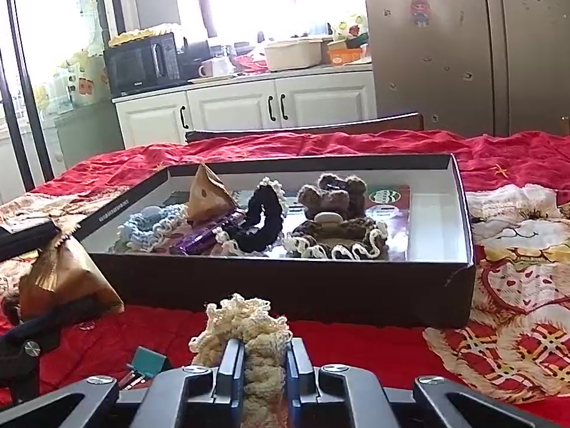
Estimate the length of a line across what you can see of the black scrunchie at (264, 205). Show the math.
True size ≈ 5.1 cm
Edge pixels: (238, 247), (279, 198)
Apparent size = √((279 − 238)² + (247 − 198)²) = 64 px
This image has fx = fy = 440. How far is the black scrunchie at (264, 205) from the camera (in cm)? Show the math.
Depth = focal length × true size / apparent size = 440 × 5.1 / 64 = 35.1 cm
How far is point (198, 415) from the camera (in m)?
0.09
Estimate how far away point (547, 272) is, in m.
0.25
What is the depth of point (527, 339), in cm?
20.9
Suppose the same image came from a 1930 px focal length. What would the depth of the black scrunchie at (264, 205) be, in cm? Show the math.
Depth = focal length × true size / apparent size = 1930 × 5.1 / 64 = 153.8 cm
